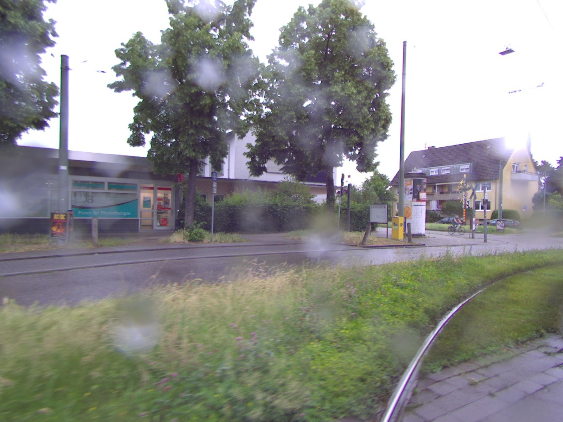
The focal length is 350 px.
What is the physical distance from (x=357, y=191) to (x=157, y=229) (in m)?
15.5

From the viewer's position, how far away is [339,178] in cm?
1760

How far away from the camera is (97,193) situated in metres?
18.1

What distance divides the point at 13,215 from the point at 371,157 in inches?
710

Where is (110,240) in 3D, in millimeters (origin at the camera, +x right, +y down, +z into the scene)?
(-6629, 1088, 13194)

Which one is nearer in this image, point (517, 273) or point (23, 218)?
point (517, 273)

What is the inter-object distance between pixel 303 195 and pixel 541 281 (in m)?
18.2

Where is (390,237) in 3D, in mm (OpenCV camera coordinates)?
(5887, 1388, 19025)

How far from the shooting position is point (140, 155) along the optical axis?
1752 centimetres

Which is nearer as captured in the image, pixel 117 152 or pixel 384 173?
pixel 117 152

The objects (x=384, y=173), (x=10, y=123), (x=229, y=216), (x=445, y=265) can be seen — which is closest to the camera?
(x=445, y=265)

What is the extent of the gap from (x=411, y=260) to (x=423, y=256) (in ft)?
1.59

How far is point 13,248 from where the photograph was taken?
33.5 ft

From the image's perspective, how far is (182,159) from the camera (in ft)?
53.0

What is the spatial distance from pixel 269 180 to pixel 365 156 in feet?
32.1

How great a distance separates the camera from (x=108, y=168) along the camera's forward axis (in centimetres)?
1807

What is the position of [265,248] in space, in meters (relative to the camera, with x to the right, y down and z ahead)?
(-0.63, 1.38, 13.15)

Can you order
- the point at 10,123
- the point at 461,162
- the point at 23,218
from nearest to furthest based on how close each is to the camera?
the point at 10,123, the point at 23,218, the point at 461,162

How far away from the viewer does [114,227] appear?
18250mm

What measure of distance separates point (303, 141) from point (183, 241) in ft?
23.7

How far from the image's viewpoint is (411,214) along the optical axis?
75.1 feet

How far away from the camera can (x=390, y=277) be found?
6.47 meters

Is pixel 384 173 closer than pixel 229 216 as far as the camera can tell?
No
